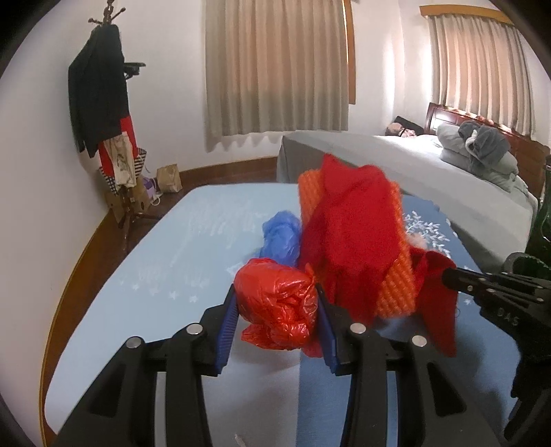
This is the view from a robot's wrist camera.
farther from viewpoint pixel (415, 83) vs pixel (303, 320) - Pixel (415, 83).
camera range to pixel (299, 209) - 380 mm.
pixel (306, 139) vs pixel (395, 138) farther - Pixel (395, 138).
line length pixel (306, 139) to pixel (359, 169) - 1296 mm.
